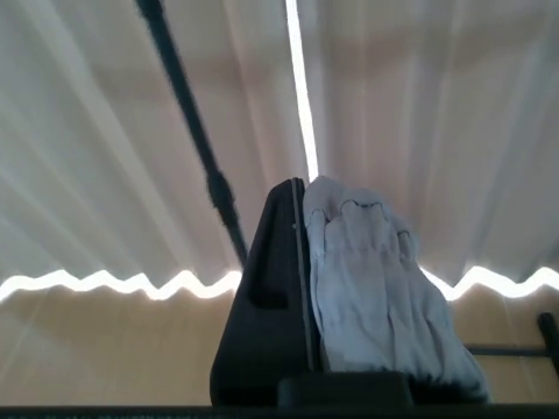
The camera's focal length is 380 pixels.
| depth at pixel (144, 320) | 128 cm |
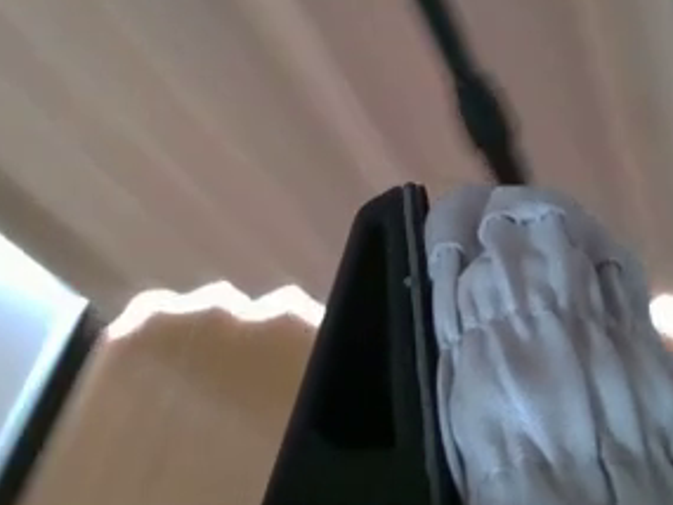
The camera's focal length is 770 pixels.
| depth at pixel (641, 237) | 102 cm |
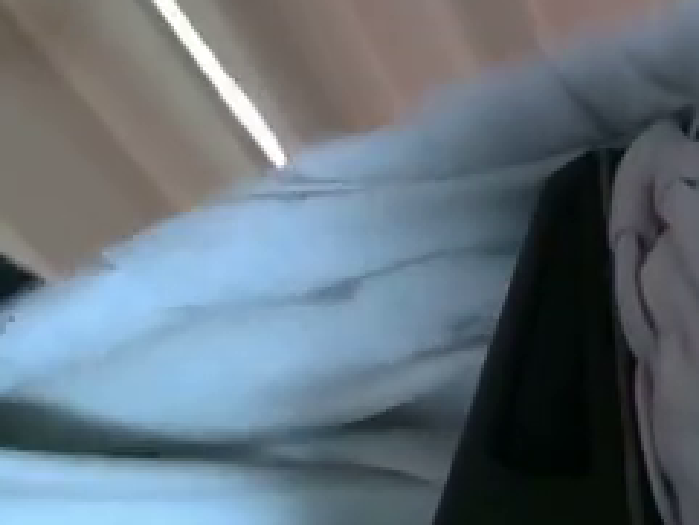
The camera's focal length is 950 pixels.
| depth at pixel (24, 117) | 83 cm |
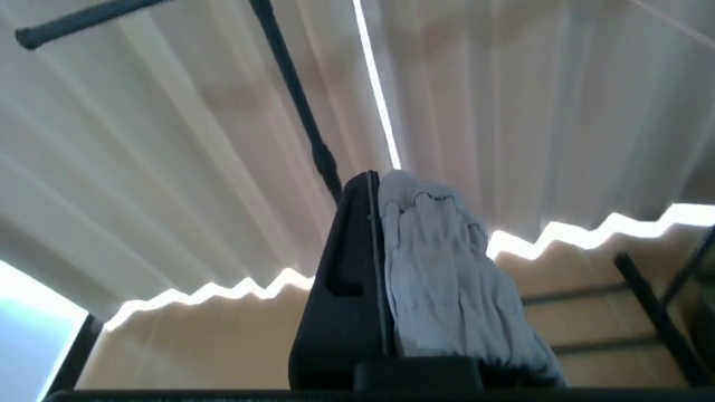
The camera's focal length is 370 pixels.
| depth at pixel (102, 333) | 149 cm |
